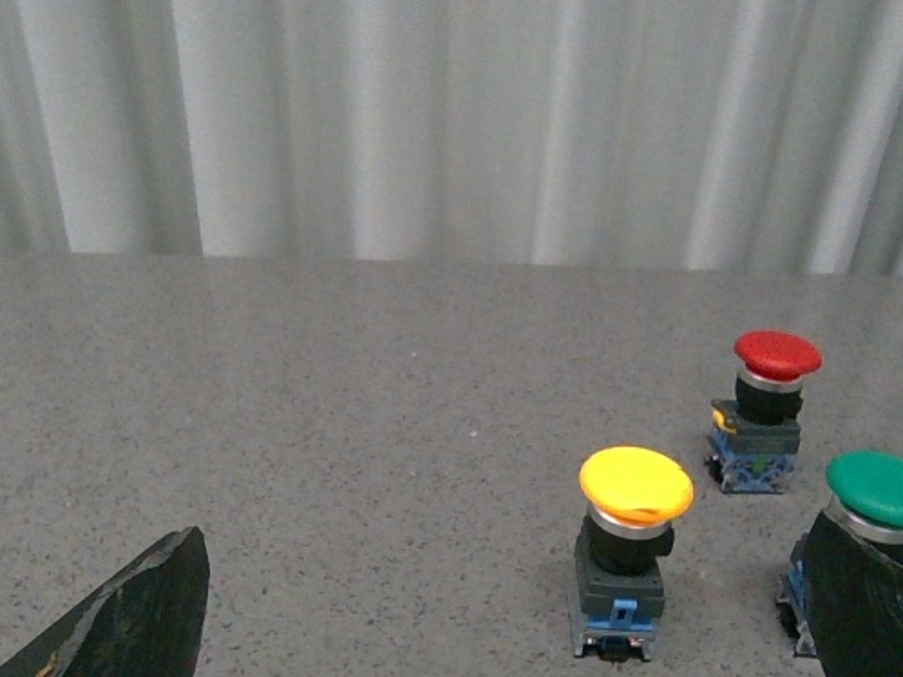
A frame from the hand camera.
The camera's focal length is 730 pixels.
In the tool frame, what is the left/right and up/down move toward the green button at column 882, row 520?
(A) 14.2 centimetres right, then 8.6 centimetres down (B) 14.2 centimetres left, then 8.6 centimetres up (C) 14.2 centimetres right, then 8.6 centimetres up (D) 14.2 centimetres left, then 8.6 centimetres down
(A)
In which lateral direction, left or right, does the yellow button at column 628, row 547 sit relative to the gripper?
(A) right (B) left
(A)
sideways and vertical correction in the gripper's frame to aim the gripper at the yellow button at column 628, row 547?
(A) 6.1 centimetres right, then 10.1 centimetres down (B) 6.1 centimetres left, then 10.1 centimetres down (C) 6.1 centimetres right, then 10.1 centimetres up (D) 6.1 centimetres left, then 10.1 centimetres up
(A)
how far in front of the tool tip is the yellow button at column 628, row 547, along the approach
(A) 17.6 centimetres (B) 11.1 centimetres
(B)
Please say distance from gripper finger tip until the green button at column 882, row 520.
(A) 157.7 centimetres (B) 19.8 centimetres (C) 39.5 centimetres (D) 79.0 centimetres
(B)
